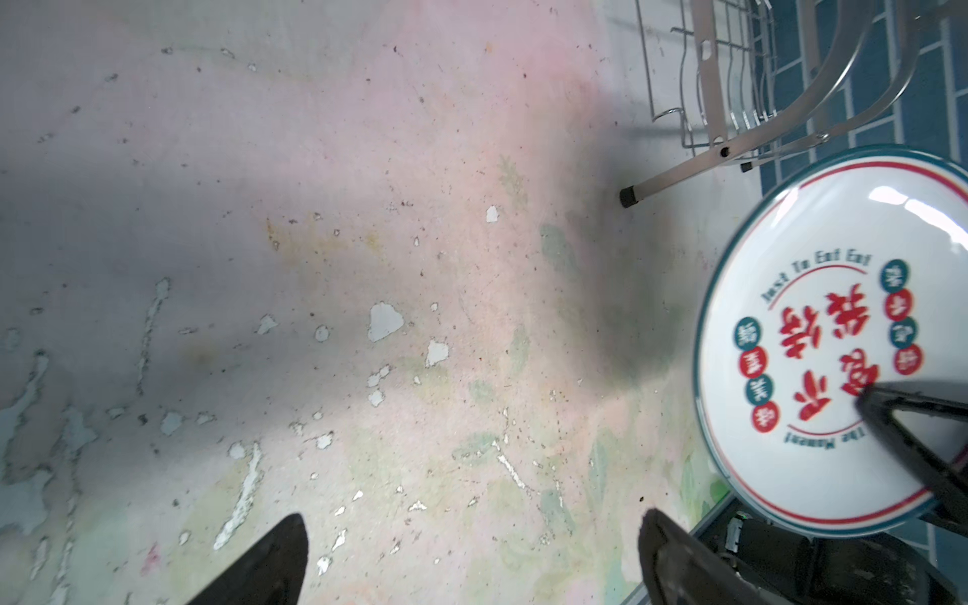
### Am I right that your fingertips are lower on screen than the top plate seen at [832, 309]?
Yes.

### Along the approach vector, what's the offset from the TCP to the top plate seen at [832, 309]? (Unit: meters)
0.109 meters.

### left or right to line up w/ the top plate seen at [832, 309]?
Right.

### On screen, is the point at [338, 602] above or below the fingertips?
Below.

